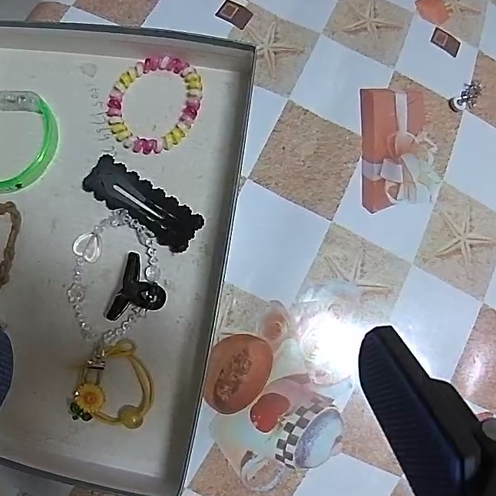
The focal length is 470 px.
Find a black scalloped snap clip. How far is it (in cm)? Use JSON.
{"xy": [117, 185], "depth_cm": 30.3}
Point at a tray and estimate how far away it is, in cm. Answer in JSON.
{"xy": [74, 64], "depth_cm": 33.4}
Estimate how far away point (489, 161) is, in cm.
30.2
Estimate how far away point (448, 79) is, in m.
0.321
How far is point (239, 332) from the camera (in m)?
0.288
